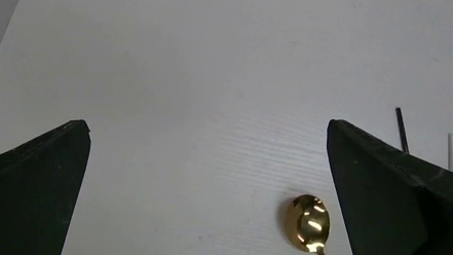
- How far should I advance the hand so its fingertips are level with the spoon at pixel 307,217? I need it in cm.
= 3.4
- what sideways move puts the gripper in line with the spoon at pixel 307,217? I need it in cm. Use signs: + is right.
= 7.4
